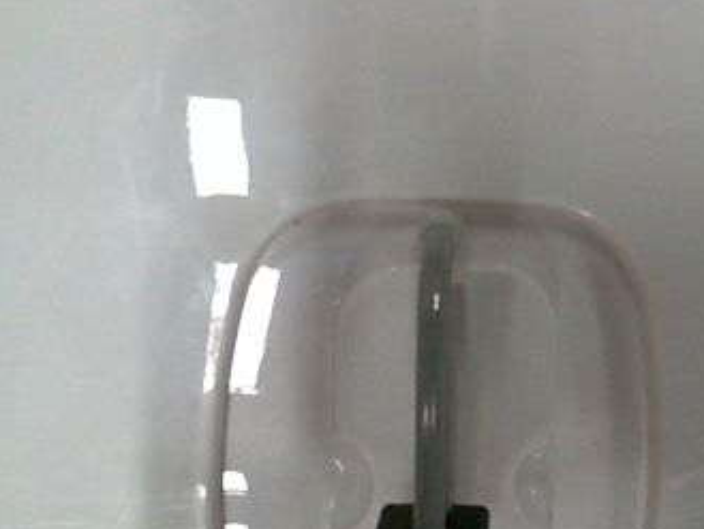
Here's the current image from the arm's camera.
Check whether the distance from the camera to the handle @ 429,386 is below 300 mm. Yes
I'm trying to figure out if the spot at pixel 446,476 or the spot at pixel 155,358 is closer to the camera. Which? spot at pixel 446,476
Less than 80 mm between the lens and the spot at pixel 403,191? No
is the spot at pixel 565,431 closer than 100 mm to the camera No
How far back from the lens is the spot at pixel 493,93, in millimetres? 181
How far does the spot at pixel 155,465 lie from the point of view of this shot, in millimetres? 189
